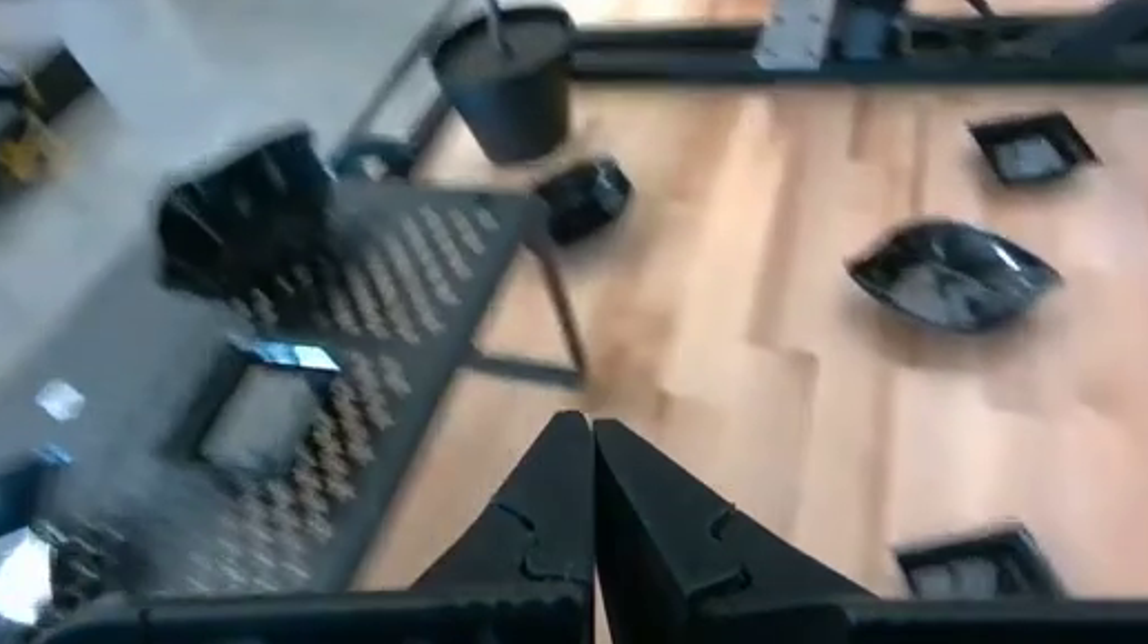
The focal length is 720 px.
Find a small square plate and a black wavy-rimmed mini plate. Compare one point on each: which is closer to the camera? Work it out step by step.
Small square plate: at (1038, 147), depth ~ 48.3 cm
Black wavy-rimmed mini plate: at (953, 274), depth ~ 42.3 cm
Depths: 42.3 < 48.3
Closer: black wavy-rimmed mini plate
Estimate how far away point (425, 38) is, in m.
2.614
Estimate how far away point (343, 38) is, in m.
2.779
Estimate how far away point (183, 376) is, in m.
0.326
